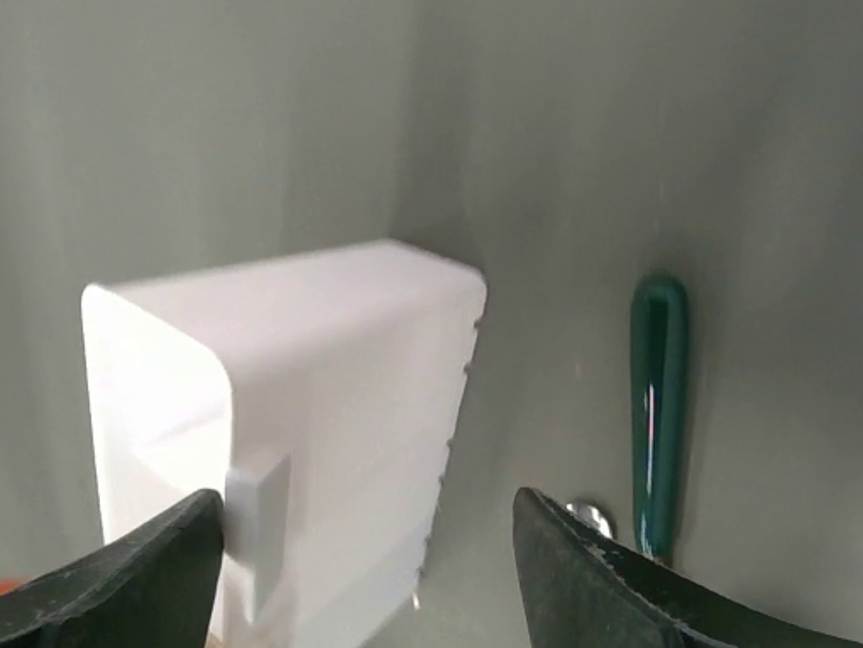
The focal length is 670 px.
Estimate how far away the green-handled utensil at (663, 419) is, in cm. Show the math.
Real size ≈ 1.3 cm
Endpoints: (632, 419), (684, 419)
Apparent size = 684 − 632 = 52 px
Distance = focal length × real size / apparent size = 670 × 1.3 / 52 = 16.8 cm
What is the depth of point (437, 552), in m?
0.26
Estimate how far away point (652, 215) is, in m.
0.17
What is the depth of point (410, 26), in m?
0.19
